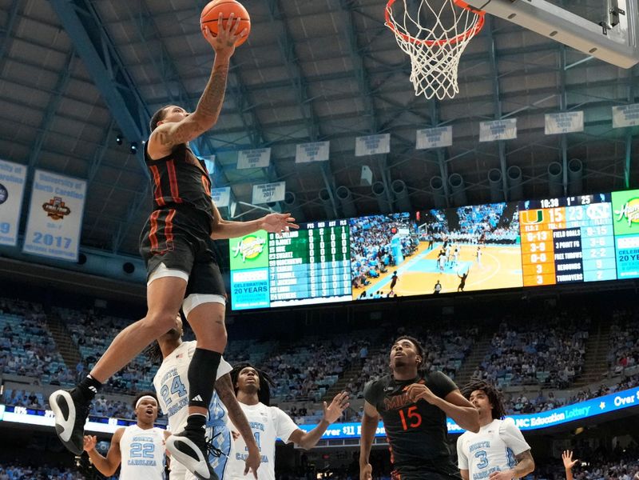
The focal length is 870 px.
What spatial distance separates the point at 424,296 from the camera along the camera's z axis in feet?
95.3

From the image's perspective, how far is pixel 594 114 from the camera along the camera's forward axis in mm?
27906

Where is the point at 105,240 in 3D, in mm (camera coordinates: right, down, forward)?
(-8846, 17, 36031)

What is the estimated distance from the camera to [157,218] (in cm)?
528

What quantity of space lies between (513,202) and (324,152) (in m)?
6.51

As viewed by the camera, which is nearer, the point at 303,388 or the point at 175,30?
the point at 175,30

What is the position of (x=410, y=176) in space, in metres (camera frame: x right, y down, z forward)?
(3.28, -2.30, 31.50)

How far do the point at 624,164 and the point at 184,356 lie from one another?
87.3 feet

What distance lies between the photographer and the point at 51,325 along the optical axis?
3584 cm

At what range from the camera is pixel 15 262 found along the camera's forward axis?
3450 cm

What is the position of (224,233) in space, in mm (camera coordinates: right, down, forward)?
(-636, -45, 5801)

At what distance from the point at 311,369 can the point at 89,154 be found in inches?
463

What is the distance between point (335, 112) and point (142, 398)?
20719 mm

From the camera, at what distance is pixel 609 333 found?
104ft

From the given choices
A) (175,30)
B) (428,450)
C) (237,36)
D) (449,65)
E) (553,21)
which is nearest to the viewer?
(237,36)

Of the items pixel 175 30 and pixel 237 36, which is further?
pixel 175 30

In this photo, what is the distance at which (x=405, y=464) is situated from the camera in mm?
6695

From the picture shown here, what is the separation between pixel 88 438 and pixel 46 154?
24403 millimetres

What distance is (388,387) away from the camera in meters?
7.04

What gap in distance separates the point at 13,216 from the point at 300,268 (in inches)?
379

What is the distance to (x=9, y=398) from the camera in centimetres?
2973

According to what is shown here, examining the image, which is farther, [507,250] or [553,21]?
[507,250]

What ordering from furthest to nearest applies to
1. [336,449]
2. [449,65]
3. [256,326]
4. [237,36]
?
[256,326]
[336,449]
[449,65]
[237,36]
